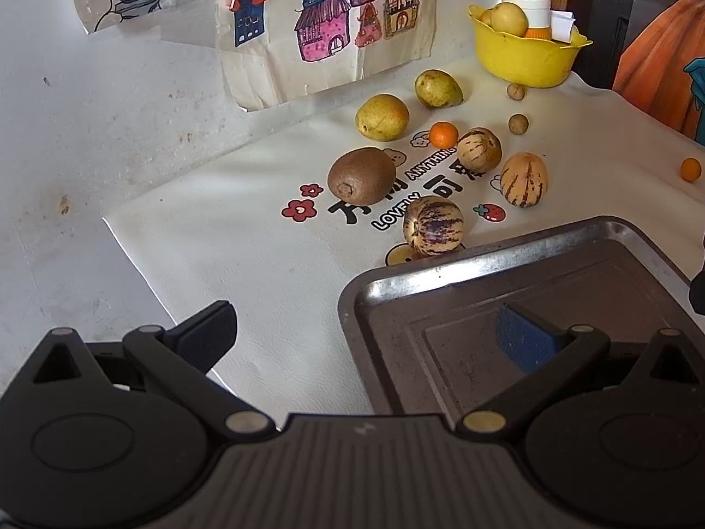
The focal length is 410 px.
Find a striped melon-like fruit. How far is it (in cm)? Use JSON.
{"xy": [524, 174], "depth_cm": 36.2}
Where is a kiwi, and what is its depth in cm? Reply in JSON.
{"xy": [363, 174], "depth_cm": 35.1}
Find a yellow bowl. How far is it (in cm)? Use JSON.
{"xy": [524, 60], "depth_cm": 56.7}
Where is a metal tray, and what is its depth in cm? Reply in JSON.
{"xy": [417, 324], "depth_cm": 27.6}
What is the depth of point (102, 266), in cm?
37.7
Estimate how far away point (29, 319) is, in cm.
32.0
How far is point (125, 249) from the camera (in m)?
0.32
